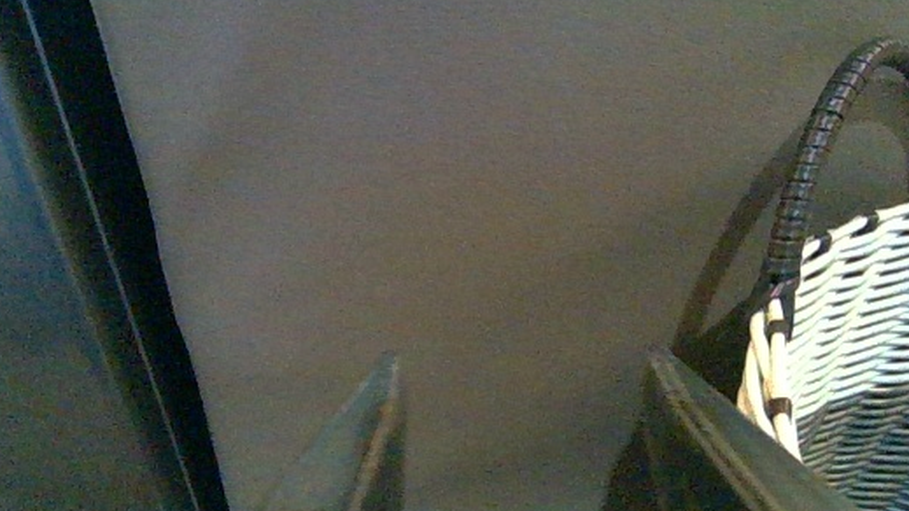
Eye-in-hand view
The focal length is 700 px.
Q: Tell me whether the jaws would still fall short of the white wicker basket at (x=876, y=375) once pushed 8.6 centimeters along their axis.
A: Yes
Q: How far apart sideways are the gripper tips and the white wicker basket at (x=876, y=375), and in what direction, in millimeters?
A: About 221 millimeters right, I think.
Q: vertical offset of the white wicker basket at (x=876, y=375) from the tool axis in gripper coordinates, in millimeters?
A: The gripper should go 194 millimeters down.
